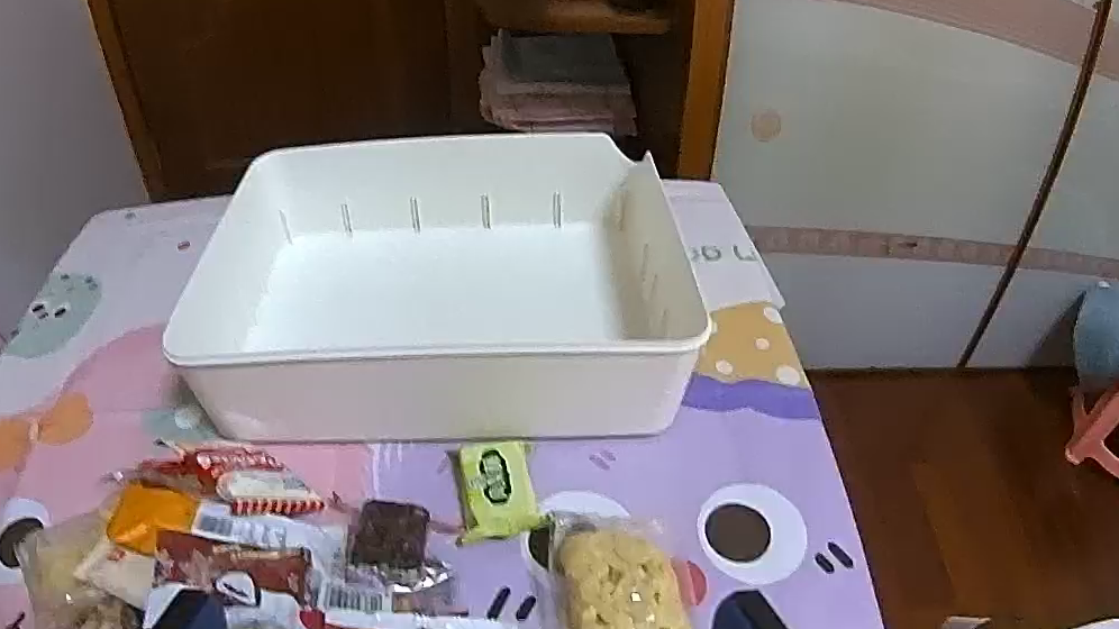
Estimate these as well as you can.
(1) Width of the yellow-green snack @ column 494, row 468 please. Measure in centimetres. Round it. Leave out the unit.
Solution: 4
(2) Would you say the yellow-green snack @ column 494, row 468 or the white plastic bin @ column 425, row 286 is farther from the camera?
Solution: white plastic bin
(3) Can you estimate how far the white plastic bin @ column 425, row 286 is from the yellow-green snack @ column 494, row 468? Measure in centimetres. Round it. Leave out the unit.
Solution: 19
